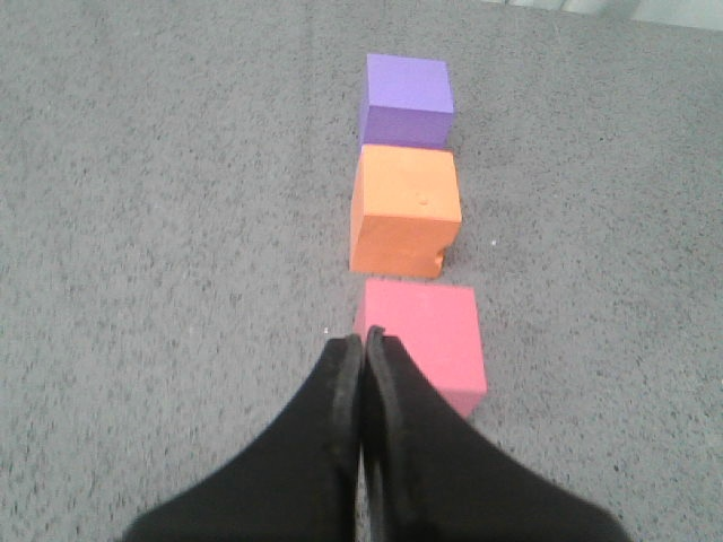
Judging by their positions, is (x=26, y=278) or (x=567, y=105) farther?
(x=567, y=105)

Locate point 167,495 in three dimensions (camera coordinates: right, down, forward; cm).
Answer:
(-9.6, 12.2, 27.4)

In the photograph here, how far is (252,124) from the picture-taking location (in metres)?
0.445

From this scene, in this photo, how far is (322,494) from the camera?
0.208ft

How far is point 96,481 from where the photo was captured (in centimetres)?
27.4

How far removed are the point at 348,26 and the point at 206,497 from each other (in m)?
0.544

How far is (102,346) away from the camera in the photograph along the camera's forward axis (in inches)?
12.46

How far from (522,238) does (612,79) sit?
0.250 m

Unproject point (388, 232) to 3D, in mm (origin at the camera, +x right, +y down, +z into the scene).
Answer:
(15, -8, 334)

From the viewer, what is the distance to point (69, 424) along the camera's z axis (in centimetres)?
28.9

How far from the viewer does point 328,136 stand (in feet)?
1.469

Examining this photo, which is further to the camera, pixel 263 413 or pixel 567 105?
pixel 567 105

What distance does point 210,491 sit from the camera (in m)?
0.064

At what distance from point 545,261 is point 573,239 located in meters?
0.035

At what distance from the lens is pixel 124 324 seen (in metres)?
0.326

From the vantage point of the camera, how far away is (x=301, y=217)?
15.46 inches

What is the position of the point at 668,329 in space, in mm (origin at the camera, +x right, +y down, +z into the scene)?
(205, 56, 376)

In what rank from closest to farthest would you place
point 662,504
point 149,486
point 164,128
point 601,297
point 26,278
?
point 149,486
point 662,504
point 26,278
point 601,297
point 164,128

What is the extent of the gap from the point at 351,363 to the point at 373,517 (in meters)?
0.027

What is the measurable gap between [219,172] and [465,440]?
1.186 feet

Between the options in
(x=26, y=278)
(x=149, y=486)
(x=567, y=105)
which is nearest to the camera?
(x=149, y=486)

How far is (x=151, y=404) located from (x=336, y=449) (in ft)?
0.843

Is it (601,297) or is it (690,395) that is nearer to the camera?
(690,395)
